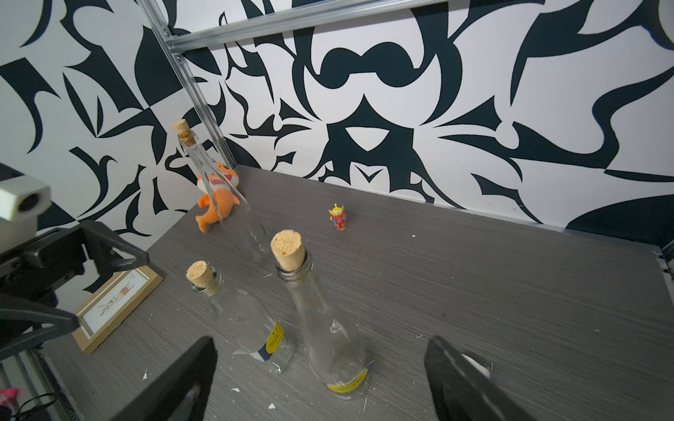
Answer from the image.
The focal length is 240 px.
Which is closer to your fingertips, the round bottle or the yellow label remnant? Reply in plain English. the round bottle
